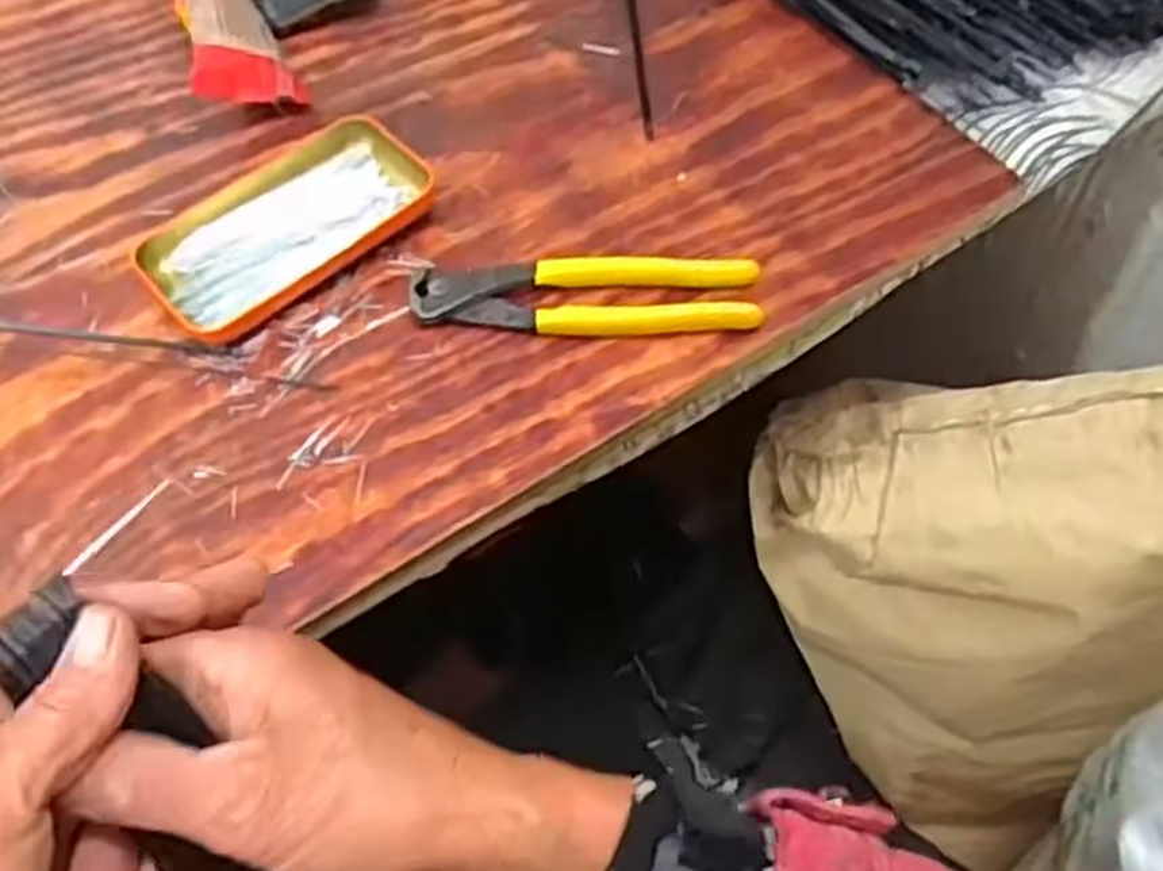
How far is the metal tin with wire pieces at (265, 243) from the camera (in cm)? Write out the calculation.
Opposite edges: (163, 308), (406, 145)
True size ≈ 14.7 cm
Apparent size = √((406 − 163)² + (308 − 145)²) = 293 px
Focal length ≈ 1040 px
Depth = focal length × true size ÷ apparent size = 1040 × 14.7 ÷ 293 = 52.2 cm
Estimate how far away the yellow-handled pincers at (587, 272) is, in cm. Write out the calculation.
Opposite edges: (409, 307), (760, 307)
True size ≈ 16.8 cm
Apparent size = 760 − 409 = 351 px
Depth = focal length × true size ÷ apparent size = 1040 × 16.8 ÷ 351 = 49.8 cm
